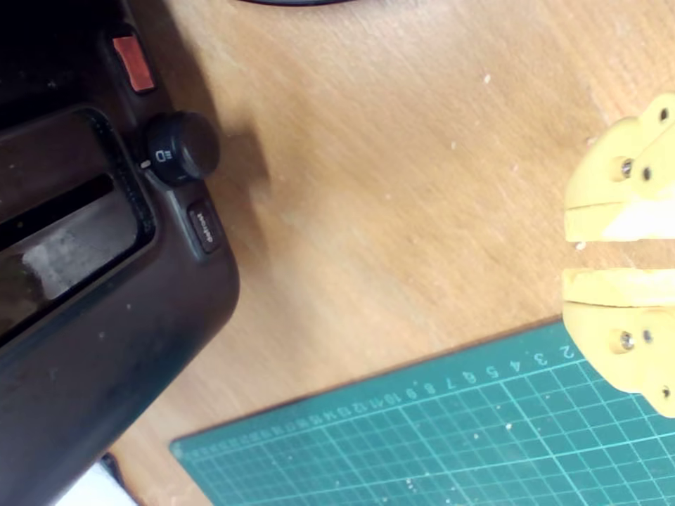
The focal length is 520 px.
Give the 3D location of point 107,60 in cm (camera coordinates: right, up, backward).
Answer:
(-10.8, 9.1, -23.9)

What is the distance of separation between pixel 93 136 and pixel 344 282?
17.0 centimetres

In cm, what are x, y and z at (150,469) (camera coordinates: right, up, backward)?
(-19.8, -23.0, -53.4)

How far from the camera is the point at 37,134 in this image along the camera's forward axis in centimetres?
20.3

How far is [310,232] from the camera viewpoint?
12.77 inches

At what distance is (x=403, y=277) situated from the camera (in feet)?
1.026

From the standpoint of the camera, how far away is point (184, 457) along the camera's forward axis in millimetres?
494

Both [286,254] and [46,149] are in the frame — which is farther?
[286,254]

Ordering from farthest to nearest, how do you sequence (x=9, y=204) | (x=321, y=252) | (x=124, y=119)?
(x=321, y=252)
(x=124, y=119)
(x=9, y=204)

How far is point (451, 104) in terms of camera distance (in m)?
0.261

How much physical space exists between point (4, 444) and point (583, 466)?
0.304m

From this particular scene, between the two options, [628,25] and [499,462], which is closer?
[628,25]

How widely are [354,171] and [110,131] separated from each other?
13.1cm

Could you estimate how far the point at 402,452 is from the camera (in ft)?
1.226

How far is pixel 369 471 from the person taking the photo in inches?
15.60

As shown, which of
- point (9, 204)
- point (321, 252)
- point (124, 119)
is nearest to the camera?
point (9, 204)

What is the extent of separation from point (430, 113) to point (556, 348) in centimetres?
14.2

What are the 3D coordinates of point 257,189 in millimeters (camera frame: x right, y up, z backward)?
(-50, 40, -326)

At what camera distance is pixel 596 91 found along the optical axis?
23.7 cm

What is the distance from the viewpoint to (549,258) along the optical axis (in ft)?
0.903

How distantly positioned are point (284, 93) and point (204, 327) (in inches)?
5.49

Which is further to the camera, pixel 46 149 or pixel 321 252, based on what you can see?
pixel 321 252

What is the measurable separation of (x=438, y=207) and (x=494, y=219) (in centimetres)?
2.8
